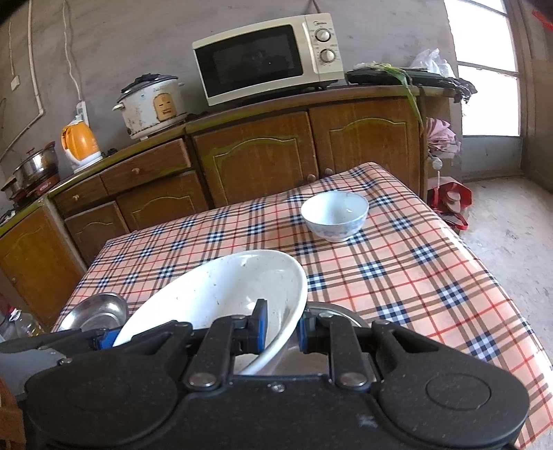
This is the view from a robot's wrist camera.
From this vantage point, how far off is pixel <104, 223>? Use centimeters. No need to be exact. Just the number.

89

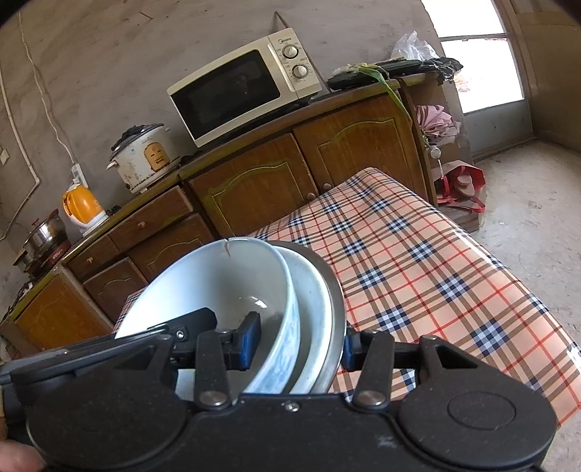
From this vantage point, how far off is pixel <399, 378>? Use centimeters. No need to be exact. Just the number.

28

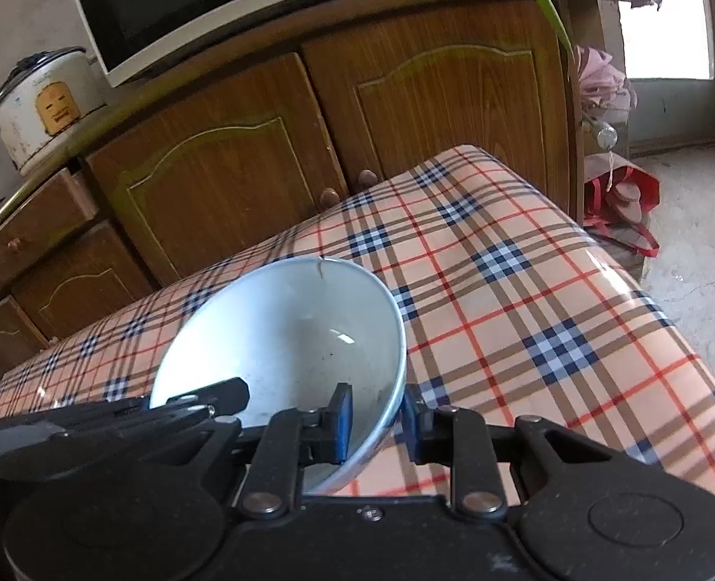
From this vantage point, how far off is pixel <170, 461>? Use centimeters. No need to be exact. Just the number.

7

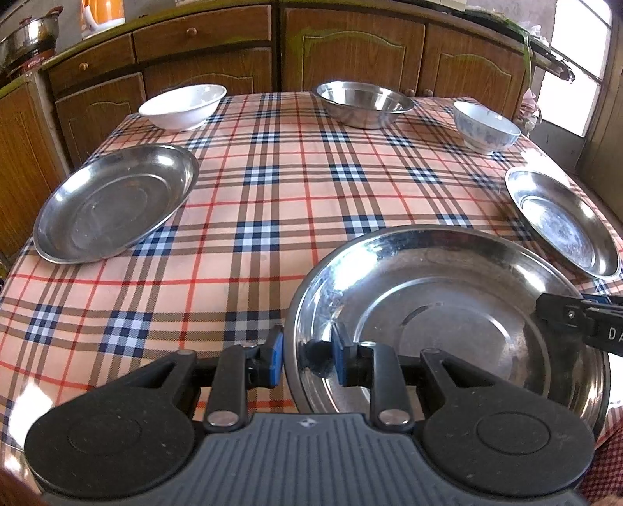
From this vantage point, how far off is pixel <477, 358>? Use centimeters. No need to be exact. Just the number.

16

